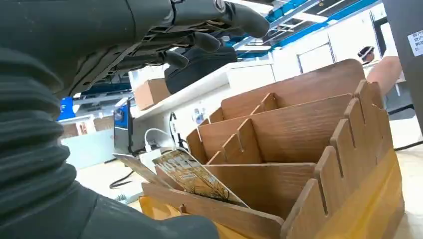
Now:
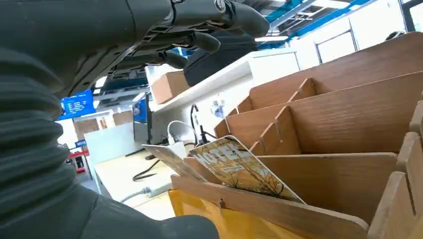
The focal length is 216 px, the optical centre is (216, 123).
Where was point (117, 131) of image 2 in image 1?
[98, 137]
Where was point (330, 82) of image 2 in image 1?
[288, 97]
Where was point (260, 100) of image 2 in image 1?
[230, 111]
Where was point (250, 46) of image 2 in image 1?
[230, 56]
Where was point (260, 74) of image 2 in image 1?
[238, 84]
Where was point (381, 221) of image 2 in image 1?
[292, 219]
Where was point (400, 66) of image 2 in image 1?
[341, 86]
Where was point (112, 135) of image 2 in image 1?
[93, 140]
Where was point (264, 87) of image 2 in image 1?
[233, 99]
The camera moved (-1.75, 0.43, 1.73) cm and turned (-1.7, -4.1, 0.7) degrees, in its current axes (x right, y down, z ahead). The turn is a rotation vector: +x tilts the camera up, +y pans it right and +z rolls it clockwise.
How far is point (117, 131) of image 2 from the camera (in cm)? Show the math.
Same point in image 1: (98, 137)
Lens distortion: small
With the camera's turn undone = (98, 137) rotated by (1.7, 4.1, -0.7) degrees = (118, 131)
Disparity in x = 118 − 117 = 1 px, too small to triangulate
Depth ≈ 153.8 cm
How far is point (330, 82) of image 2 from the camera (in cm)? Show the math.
Same point in image 1: (288, 97)
Lens distortion: small
With the camera's turn undone = (288, 97) rotated by (1.7, 4.1, -0.7) degrees = (306, 89)
Disparity in x = 306 − 330 = -24 px
Pixels from centre = 306 − 216 = 90 px
Depth = (focal length × move right − pixels from centre × move ahead) / disparity = (216 × (-1.75) − 90 × 1.73) / (-24) = (-378 − 155.7) / (-24) = -533.7 / (-24) = 22.2 cm
